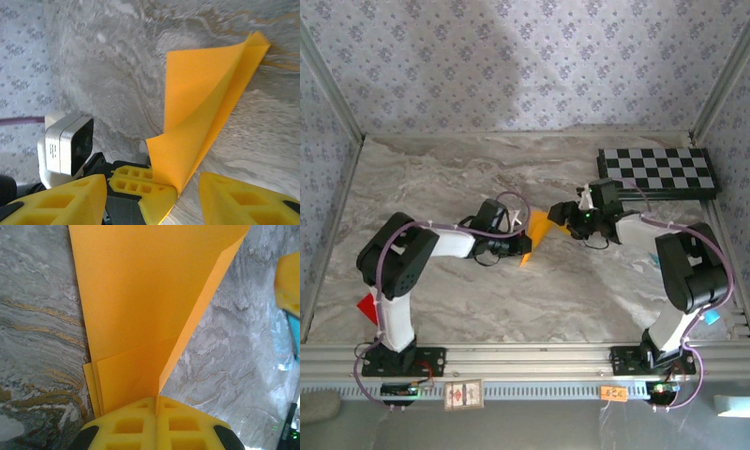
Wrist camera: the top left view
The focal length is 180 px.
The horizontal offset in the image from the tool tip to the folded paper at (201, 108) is 38 mm right.
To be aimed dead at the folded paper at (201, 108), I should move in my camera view up.
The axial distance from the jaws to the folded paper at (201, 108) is 57 mm.
